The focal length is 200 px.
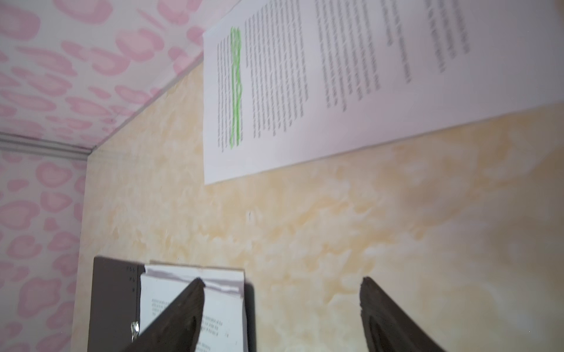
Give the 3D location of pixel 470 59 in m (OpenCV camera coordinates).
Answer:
(0.115, -0.066, 0.119)

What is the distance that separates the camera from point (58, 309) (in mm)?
550

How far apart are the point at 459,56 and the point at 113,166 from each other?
59.8 centimetres

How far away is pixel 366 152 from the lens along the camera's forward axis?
14.8 cm

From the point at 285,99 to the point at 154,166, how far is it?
0.882ft

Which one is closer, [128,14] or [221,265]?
[221,265]

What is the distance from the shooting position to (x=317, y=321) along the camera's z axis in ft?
0.509

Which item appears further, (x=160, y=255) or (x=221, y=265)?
(x=160, y=255)

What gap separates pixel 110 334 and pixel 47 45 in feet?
1.519

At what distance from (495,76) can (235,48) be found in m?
0.244

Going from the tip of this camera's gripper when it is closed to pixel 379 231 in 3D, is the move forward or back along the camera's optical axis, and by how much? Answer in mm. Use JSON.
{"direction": "forward", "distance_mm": 43}

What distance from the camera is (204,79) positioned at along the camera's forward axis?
279 millimetres

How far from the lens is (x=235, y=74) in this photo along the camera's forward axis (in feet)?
0.794

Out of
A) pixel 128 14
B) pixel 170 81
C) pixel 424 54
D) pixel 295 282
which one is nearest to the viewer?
pixel 424 54

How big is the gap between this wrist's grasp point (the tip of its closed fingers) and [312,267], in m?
0.076

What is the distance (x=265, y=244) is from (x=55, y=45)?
40.8cm

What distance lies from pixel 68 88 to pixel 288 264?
50.5 cm

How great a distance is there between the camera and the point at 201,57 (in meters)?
0.298

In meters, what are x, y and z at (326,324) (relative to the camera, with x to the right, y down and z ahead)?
(0.036, 0.107, 0.151)

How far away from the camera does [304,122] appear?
18.0 cm

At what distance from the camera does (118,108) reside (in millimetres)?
438

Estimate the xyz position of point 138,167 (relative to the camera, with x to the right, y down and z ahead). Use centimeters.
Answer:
(-27.2, -1.6, 37.8)

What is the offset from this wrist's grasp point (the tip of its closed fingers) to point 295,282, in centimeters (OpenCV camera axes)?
(1.4, 3.5, 7.5)

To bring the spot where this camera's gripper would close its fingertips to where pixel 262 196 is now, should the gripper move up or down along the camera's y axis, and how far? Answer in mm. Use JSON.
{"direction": "up", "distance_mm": 31}

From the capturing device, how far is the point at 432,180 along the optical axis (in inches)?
4.88

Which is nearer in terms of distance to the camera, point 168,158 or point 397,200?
point 397,200

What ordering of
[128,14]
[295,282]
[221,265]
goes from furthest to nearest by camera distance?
[128,14] → [221,265] → [295,282]
